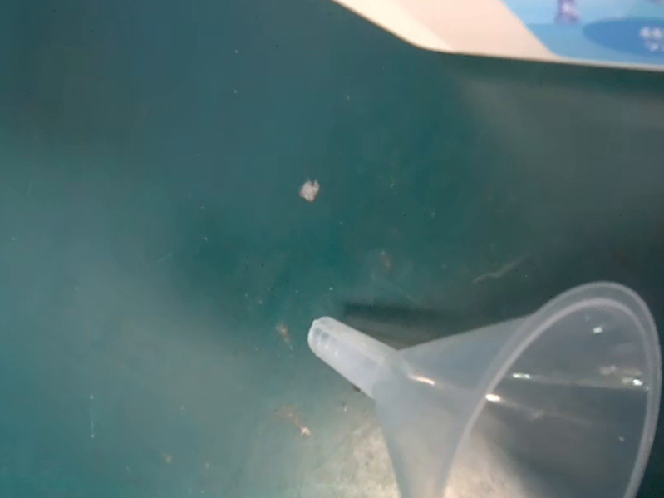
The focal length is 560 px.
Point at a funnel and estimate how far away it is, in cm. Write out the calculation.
Position in the image: (518, 409)
Edge pixels: (401, 496), (659, 392)
Span in pixels = √((659 − 401)² + (496 − 392)²) = 278 px
Real span ≈ 6.3 cm
Distance from the camera = focal length × real span / span in pixels = 560 × 6.3 / 278 = 12.7 cm
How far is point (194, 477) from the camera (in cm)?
17.9
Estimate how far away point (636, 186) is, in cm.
11.3
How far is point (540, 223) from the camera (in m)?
0.12
